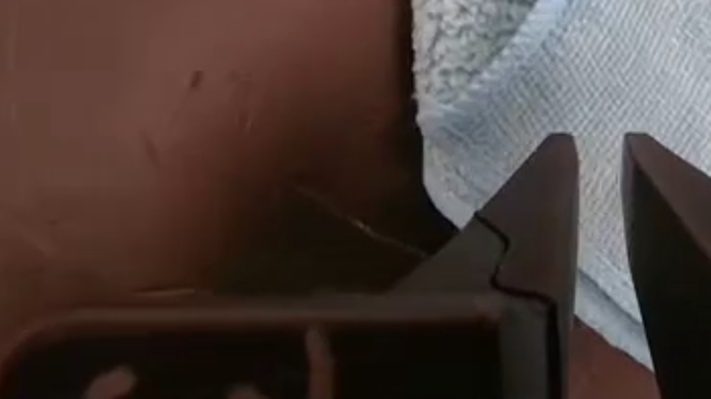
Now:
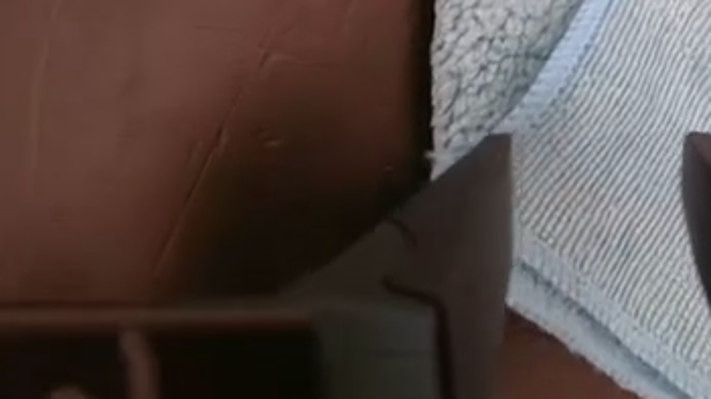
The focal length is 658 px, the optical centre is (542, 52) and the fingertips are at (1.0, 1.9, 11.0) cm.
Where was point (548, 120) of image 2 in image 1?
[537, 63]
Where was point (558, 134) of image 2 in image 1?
[547, 78]
